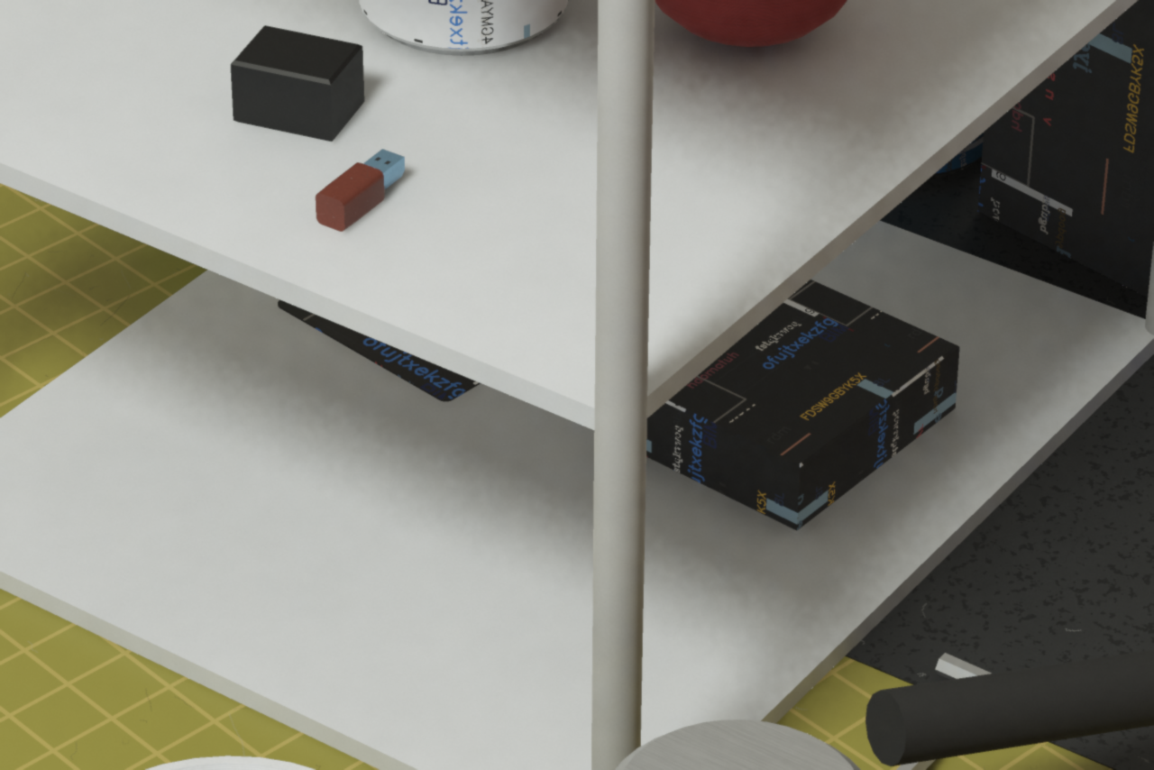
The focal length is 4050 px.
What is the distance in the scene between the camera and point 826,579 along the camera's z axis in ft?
4.270

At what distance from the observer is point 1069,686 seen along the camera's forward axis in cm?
117.0

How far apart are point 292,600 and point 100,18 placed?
194mm

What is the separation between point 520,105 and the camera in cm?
122.9

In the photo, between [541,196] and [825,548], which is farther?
[825,548]

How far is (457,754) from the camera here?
123.1 cm

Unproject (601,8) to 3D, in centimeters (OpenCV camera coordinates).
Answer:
(0.6, -9.5, 101.9)

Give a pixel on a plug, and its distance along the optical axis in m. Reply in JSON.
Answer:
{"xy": [358, 190], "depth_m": 1.170}

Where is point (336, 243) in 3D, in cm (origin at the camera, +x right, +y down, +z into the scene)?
(-6.9, -4.1, 116.7)

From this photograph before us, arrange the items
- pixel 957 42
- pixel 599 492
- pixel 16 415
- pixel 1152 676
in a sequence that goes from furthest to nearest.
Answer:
pixel 16 415 > pixel 957 42 > pixel 1152 676 > pixel 599 492

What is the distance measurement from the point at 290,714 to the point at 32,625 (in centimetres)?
9.9

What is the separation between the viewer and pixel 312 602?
1.290m

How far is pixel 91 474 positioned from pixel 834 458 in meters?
0.247

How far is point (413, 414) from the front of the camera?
1.374 m

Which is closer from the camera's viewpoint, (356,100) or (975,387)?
(356,100)

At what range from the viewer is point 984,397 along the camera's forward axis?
138.4 centimetres

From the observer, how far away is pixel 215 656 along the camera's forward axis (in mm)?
1268

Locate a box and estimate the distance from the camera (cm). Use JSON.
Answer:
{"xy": [806, 405], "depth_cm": 133.3}

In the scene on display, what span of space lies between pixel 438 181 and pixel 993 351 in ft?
0.937
